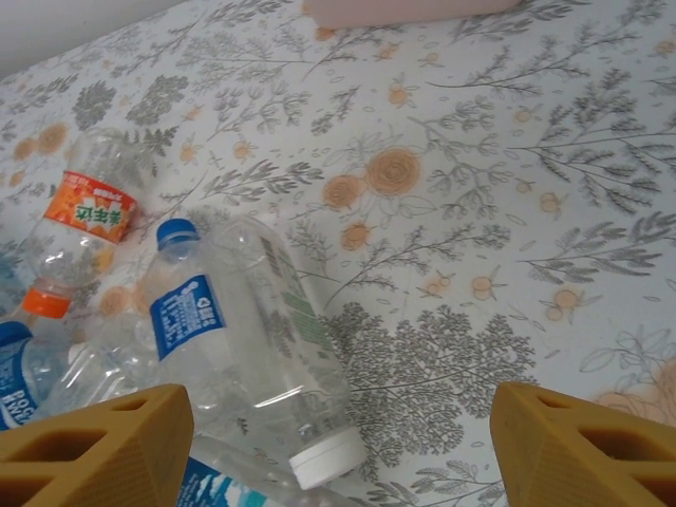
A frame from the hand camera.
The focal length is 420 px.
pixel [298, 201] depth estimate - 32.3 cm
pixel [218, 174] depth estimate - 35.8 cm
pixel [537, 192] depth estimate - 26.7 cm
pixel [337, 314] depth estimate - 28.4 cm
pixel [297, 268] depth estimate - 30.5 cm
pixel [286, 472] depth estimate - 25.1 cm
